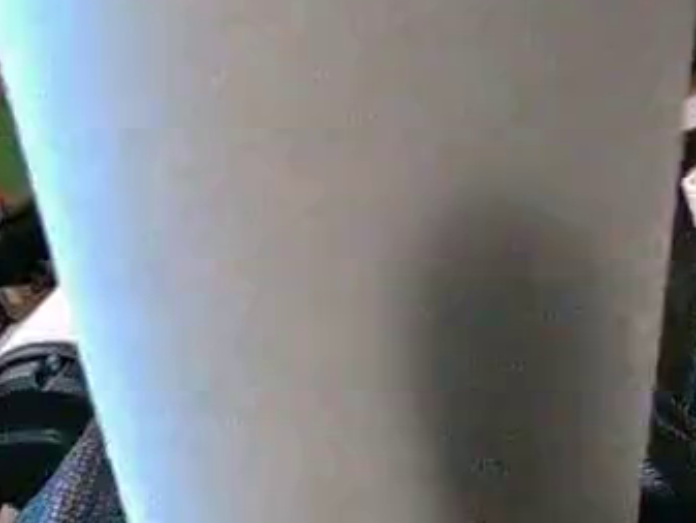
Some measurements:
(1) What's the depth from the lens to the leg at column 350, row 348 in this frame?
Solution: 5.0 centimeters
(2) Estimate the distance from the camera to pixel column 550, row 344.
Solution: 5.2 centimeters
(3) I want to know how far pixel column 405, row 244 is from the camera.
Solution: 4.7 centimeters
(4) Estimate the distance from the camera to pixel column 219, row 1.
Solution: 4.2 centimeters
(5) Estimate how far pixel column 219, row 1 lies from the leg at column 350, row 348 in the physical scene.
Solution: 2.1 centimeters
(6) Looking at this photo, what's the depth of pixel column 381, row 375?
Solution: 5.0 centimeters
